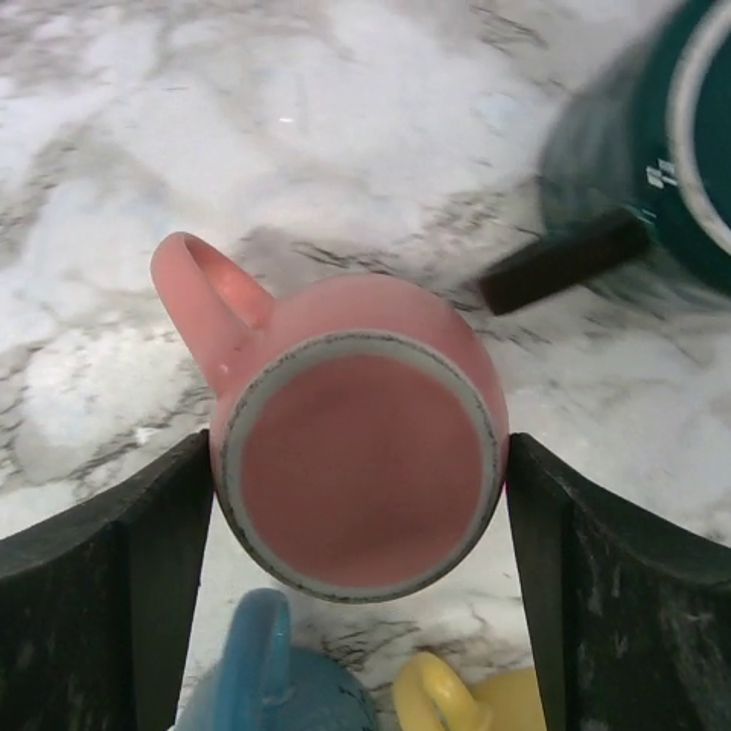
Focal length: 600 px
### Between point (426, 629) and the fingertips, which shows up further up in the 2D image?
the fingertips

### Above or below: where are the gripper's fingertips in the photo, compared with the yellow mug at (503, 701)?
above

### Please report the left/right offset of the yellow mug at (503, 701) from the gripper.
right 4.8 centimetres

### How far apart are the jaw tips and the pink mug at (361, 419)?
3.1 centimetres

